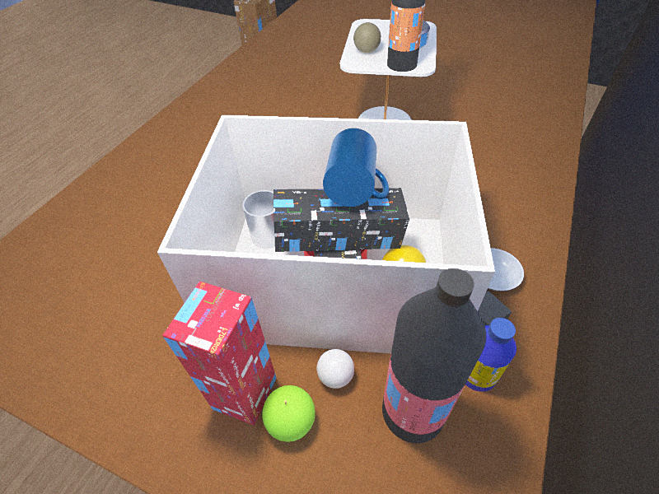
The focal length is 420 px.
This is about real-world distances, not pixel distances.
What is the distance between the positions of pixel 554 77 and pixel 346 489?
3.862 ft

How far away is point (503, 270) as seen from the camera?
2.454ft

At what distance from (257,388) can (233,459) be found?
101 millimetres

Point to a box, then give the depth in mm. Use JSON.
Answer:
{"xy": [337, 222], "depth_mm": 630}

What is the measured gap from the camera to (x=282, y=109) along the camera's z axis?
1.12 meters

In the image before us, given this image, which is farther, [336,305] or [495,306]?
[495,306]

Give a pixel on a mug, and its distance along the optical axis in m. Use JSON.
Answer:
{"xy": [352, 169], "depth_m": 0.582}

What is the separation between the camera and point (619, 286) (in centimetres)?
95.0

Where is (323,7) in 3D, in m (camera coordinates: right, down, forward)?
(-0.023, -0.879, 1.554)

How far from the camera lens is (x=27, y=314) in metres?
0.73

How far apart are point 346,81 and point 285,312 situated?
32.98 inches

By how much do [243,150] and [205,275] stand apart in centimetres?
29.5

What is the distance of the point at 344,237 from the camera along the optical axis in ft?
2.16

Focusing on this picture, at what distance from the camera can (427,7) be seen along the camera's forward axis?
152.3cm

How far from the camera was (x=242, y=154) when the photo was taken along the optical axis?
0.76m

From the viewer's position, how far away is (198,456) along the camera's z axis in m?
0.57

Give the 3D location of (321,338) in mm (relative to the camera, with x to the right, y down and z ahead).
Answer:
(-12, 139, 642)

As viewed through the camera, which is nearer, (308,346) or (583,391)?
(308,346)

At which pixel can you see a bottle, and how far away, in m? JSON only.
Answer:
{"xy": [493, 355], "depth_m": 0.540}

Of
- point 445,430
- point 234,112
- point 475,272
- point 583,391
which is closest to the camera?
point 475,272
